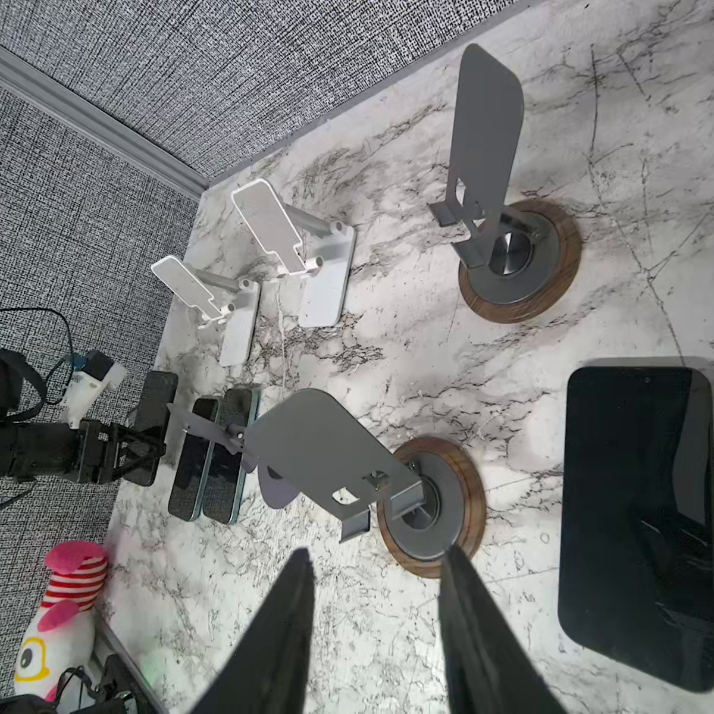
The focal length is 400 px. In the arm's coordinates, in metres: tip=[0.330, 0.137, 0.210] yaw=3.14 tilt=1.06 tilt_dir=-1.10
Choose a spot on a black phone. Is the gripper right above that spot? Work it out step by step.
Black phone: pixel (636, 529)
Spot straight below the gripper: (585, 555)
Offset right in the image ≈ 0.029 m
Offset up in the image ≈ 0.013 m
Image right, in the arm's axes = (cos(yaw), sin(yaw)) = (cos(3.14), sin(3.14)) = (-1.000, 0.002)
Image up, in the arm's axes = (-sin(yaw), cos(yaw)) = (-0.002, -1.000)
Move = offset right × image right + offset up × image up = 0.029 × (-1.000, 0.002) + 0.013 × (-0.002, -1.000) = (-0.029, -0.013) m
Target = tip + move = (0.330, 0.137) + (-0.029, -0.013) = (0.301, 0.124) m
Distance to move = √((-0.029)² + (-0.013)²) = 0.032 m
Lined up (within 0.02 m)? 0.032 ≥ 0.02, so no
